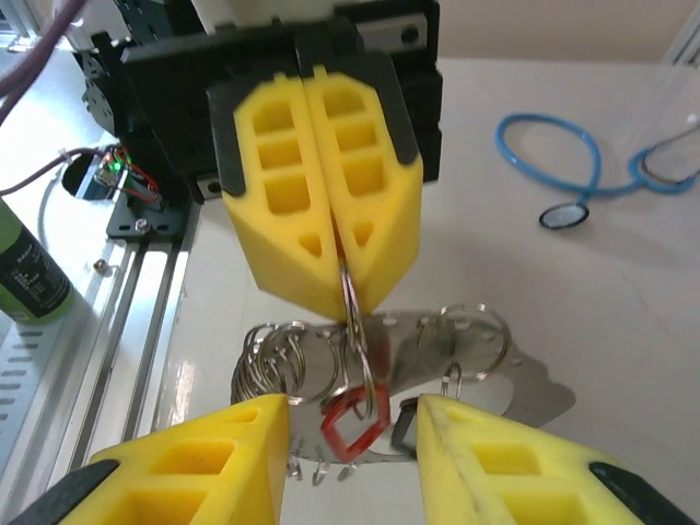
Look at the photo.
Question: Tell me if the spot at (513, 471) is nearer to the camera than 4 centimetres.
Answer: No

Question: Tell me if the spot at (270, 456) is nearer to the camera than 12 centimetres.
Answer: Yes

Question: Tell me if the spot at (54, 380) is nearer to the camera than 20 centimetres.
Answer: No

